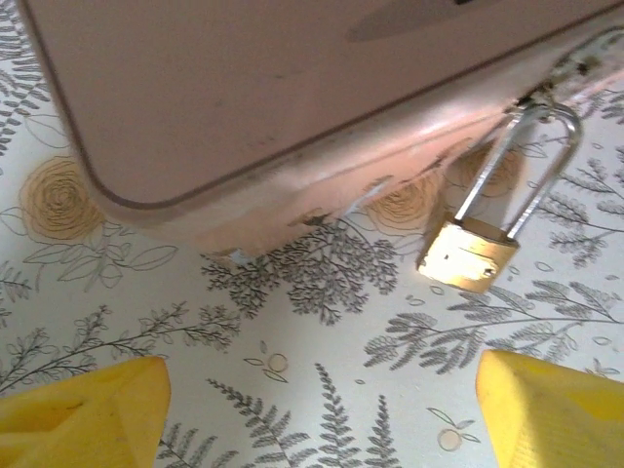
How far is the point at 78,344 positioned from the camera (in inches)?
6.02

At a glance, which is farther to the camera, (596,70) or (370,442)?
(370,442)

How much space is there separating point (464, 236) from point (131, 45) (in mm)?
118

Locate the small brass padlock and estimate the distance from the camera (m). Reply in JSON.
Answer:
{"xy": [468, 255], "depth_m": 0.142}

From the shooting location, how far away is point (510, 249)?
139mm

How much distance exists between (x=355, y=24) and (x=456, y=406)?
14.1 centimetres

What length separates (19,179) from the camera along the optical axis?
0.548ft

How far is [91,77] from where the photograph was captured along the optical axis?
82mm

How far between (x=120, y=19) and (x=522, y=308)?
0.557ft

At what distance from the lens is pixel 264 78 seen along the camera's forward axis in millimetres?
83

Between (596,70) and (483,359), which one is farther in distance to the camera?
(596,70)

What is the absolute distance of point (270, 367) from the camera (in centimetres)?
15.2

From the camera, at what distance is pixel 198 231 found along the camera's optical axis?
8.9 cm

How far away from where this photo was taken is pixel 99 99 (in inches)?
3.18

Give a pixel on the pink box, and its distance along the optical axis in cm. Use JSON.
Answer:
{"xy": [292, 88], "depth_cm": 8.2}

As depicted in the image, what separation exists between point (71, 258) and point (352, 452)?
140 millimetres

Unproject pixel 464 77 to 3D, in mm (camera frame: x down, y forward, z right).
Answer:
(-35, 84, 33)

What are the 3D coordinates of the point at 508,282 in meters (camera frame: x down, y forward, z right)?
(0.020, 0.160, 0.082)
